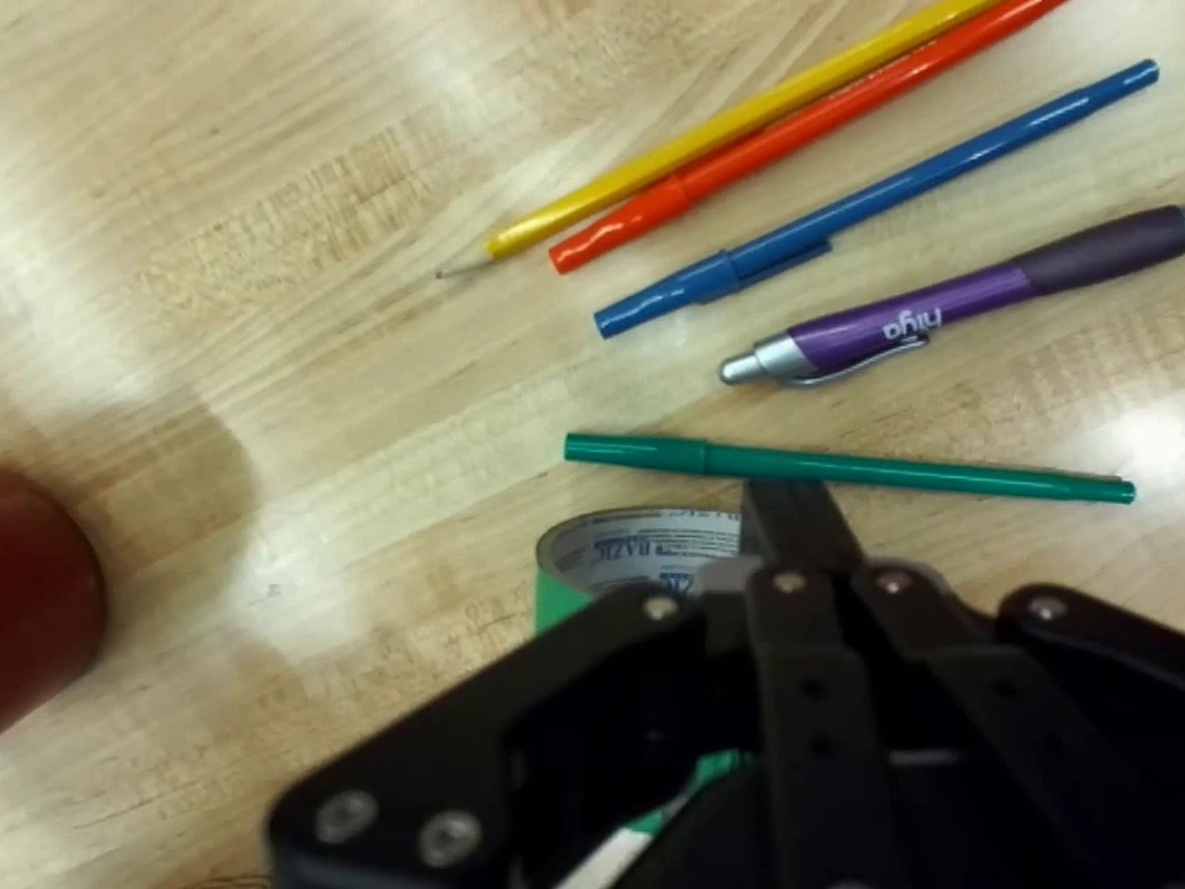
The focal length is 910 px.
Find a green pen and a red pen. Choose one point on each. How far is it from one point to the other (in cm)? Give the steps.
Green pen: at (849, 471), depth: about 24.9 cm
Red pen: at (800, 135), depth: about 23.1 cm
Gap in the image plane: about 8.8 cm
Depth gap = 24.9 - 23.1 = 1.8 cm
Distance = sqrt(gap in the image plane^2 + depth gap^2) = sqrt(8.8^2 + 1.8^2) = 9.0 cm
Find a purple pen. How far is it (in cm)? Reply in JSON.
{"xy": [986, 289], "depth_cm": 23.1}
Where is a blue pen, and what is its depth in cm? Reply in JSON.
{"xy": [888, 195], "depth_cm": 23.2}
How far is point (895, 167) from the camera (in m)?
0.238
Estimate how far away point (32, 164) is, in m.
0.260
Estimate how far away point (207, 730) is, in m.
0.290
